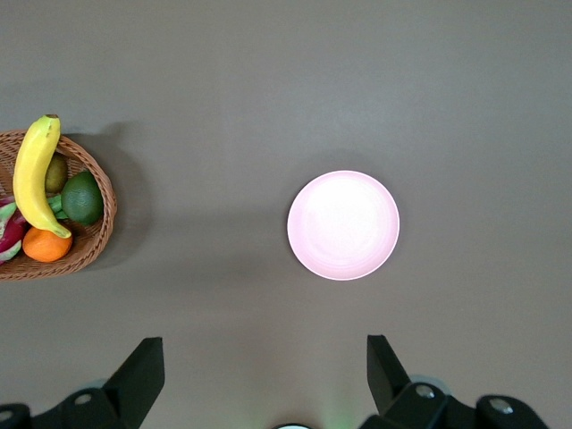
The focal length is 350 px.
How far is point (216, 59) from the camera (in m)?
0.587
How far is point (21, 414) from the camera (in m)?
0.097
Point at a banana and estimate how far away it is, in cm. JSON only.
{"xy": [33, 174], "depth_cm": 52.7}
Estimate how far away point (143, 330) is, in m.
0.672
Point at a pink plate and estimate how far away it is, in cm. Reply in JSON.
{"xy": [343, 226], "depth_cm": 62.3}
